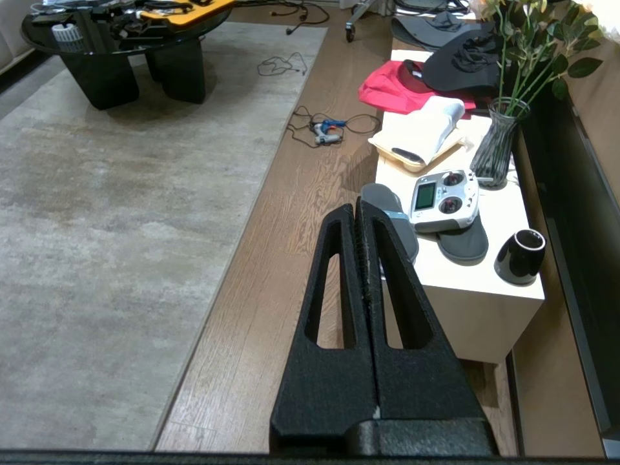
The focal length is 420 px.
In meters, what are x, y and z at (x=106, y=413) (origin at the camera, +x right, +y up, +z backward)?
(-0.531, -0.471, -1.098)

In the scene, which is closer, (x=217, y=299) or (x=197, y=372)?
(x=197, y=372)

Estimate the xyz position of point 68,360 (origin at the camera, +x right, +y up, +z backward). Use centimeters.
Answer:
(-69.0, -36.6, -120.4)

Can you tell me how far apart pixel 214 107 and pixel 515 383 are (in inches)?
69.94

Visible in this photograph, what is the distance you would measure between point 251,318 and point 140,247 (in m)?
0.509

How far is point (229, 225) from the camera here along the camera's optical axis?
1555mm

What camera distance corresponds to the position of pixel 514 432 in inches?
41.26

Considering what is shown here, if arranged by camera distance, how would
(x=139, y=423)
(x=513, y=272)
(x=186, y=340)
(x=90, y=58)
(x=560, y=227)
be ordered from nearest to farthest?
(x=513, y=272), (x=560, y=227), (x=139, y=423), (x=186, y=340), (x=90, y=58)

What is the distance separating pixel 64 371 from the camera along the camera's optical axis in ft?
3.881

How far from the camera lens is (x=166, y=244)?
4.905 feet

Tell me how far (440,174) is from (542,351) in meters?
0.481

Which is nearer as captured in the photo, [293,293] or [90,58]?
[293,293]

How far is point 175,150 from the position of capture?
73.73 inches

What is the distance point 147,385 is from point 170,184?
84.8cm

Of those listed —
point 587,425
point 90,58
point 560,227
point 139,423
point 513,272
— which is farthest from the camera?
point 90,58

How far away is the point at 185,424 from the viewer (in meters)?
1.079

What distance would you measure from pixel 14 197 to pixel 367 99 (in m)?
1.430

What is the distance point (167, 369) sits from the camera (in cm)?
117.6

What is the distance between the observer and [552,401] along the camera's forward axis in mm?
880

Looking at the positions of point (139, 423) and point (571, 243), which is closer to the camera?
point (571, 243)

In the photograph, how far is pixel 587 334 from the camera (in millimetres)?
779

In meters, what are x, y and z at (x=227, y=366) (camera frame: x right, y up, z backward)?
(-0.235, -0.376, -1.183)

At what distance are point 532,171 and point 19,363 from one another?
1.539m
